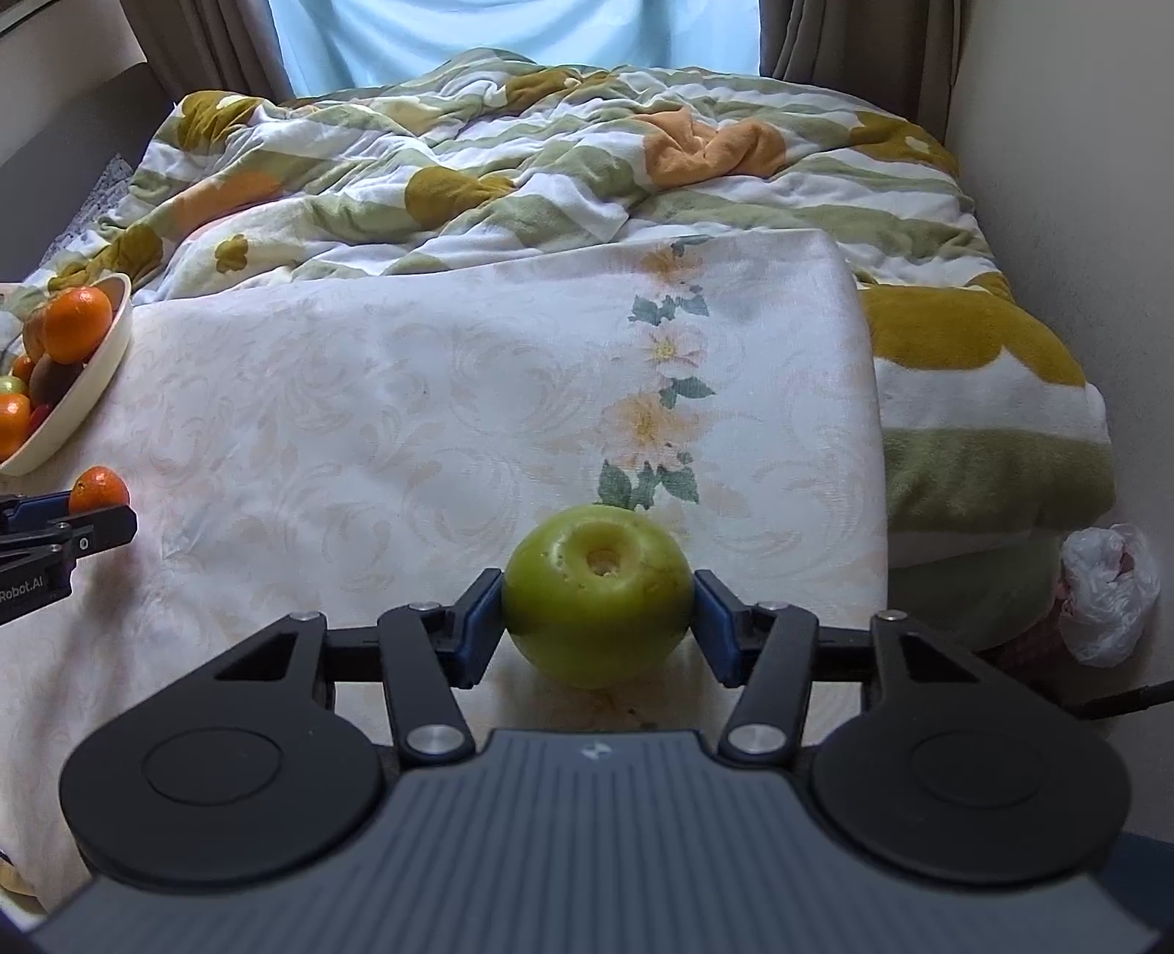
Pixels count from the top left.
Prompt: check: width of the green apple located at (x=596, y=591) < 3 cm? Return a boolean.
Response: False

Prompt: Compare the depth of the green apple located at (x=596, y=591) and the cream patterned cloth located at (x=340, y=448); which is closer to the camera?
Response: The green apple.

